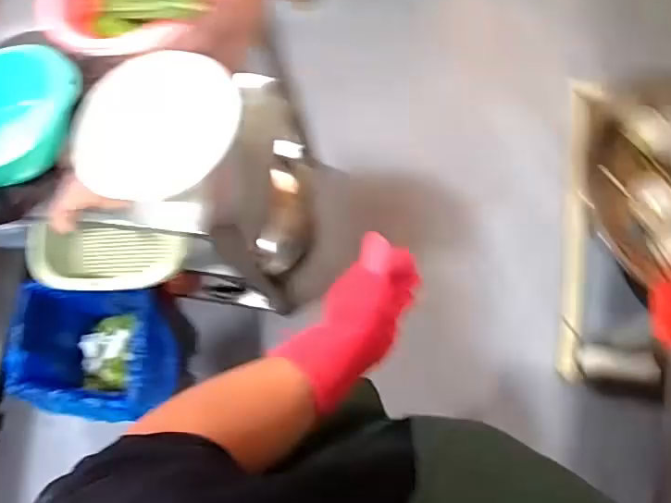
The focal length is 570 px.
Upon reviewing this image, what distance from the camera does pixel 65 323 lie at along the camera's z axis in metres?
1.210

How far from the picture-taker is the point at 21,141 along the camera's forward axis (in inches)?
26.23

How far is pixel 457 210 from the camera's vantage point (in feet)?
5.009

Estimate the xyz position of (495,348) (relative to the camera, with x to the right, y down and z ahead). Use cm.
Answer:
(40.6, 24.5, 139.2)

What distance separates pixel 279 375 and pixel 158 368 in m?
0.762

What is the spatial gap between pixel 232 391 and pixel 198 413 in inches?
1.24

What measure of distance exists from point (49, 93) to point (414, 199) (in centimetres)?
108.2

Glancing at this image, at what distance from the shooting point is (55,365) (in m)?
1.145

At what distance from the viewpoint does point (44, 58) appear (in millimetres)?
670

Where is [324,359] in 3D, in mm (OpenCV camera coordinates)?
(-9, 93, 489)

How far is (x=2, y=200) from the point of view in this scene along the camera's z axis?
72.8 centimetres

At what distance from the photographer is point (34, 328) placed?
3.584 feet

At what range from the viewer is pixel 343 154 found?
5.366 ft

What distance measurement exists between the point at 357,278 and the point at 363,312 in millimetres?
41

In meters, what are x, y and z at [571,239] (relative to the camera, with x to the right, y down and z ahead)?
(0.593, -0.030, 1.348)

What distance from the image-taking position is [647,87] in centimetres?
145.7
